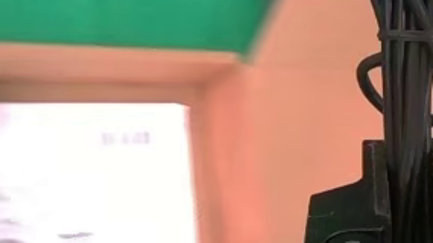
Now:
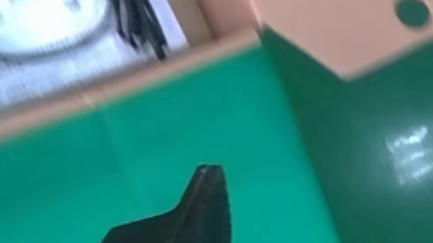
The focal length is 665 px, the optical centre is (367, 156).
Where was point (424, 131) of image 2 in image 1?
out of view
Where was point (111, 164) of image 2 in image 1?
out of view
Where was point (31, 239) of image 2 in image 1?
out of view
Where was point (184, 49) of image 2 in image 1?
out of view
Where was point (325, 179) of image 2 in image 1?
out of view
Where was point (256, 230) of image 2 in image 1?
out of view
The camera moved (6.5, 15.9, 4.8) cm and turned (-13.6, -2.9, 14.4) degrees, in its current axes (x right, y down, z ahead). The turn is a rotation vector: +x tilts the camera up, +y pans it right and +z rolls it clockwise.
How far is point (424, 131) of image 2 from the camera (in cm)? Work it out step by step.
Match in image 1: out of view, so can't triangulate
Depth ≈ 47.1 cm
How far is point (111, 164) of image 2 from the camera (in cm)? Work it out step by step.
Match in image 1: out of view, so can't triangulate
Depth ≈ 35.5 cm
